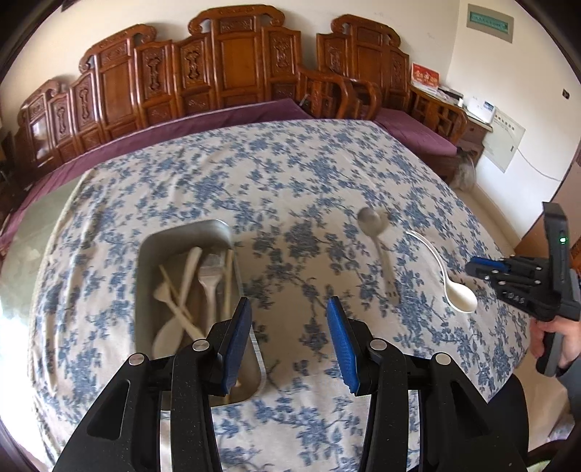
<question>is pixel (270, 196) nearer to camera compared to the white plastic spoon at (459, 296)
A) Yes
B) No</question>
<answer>B</answer>
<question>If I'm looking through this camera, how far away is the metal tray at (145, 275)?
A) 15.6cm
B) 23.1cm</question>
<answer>B</answer>
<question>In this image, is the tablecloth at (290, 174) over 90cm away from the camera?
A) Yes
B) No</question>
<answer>B</answer>
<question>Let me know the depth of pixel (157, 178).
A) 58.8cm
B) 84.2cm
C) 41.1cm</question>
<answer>C</answer>
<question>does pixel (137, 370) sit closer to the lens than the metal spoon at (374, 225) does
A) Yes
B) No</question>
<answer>A</answer>
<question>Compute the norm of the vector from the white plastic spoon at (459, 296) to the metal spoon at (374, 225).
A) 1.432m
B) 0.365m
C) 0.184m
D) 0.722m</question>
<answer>C</answer>
